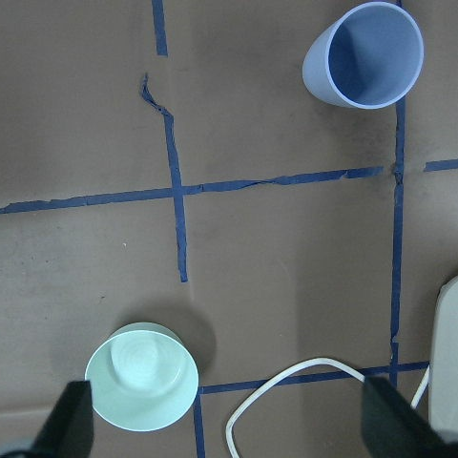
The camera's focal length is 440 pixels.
Query: Exercise: find the lateral displacement from the fingertips to the mint-green bowl @ [142, 376]. In centimetres, please. Answer in JSON. Count left as positive.
Result: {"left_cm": 7.0}
